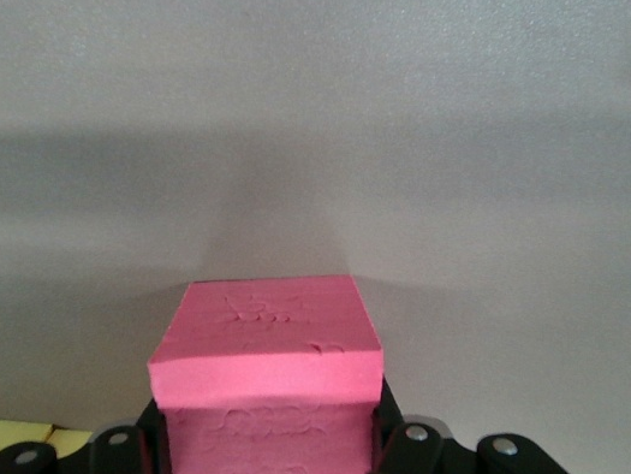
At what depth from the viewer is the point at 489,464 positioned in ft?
0.336

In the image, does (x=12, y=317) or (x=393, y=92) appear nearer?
(x=393, y=92)

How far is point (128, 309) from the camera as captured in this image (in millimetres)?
178

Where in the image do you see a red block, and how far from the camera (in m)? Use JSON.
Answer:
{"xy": [267, 392], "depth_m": 0.125}

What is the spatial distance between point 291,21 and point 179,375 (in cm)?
11.4

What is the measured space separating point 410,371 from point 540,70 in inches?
4.81

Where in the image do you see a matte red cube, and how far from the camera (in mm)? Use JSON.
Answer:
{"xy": [267, 343], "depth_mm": 129}

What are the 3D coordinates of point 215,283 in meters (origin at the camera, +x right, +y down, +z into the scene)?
(-0.037, 0.017, 0.173)

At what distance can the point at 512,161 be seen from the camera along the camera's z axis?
166 mm

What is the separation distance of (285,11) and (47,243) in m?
0.119

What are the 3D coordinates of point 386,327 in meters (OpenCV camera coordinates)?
(0.028, 0.035, 0.184)

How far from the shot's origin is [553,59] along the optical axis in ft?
0.512

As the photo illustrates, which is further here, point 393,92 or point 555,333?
point 555,333

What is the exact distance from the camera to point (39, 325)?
0.180 m

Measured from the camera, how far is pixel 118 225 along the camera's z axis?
0.168m

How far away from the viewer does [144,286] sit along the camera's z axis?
0.175 metres

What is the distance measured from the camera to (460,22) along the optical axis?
5.96 inches

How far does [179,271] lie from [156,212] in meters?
0.024
